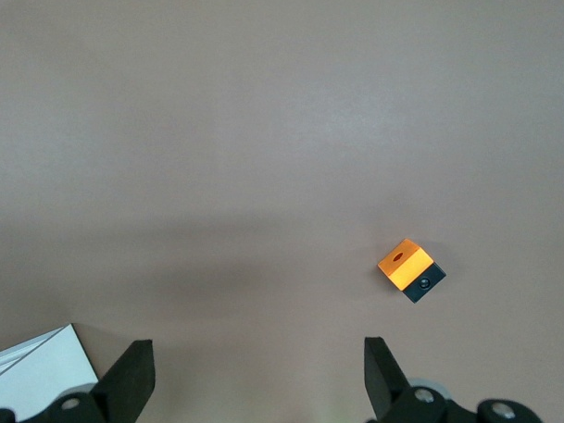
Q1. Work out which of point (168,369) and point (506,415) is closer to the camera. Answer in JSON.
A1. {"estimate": "point (506,415)"}

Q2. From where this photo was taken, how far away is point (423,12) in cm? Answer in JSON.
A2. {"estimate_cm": 59.2}

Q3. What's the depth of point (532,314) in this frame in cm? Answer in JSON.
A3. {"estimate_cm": 66.4}

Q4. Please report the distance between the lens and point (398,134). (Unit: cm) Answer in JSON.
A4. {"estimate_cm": 62.3}

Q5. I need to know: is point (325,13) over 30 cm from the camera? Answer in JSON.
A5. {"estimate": true}

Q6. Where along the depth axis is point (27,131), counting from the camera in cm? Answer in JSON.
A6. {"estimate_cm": 63.5}

